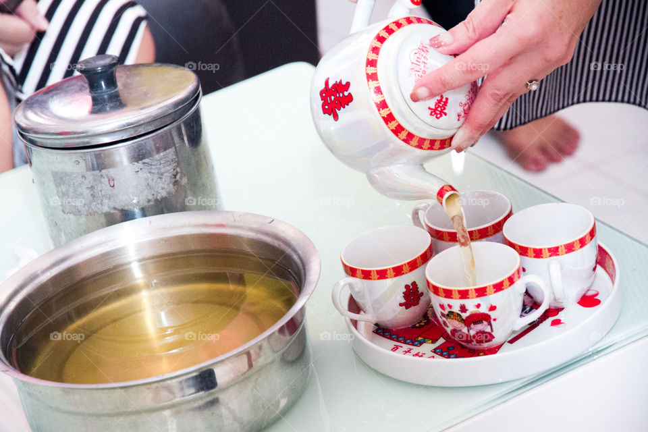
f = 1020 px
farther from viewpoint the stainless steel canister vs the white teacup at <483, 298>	stainless steel canister
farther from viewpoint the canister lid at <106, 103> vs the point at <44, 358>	canister lid at <106, 103>
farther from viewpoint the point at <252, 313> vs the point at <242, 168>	point at <242, 168>
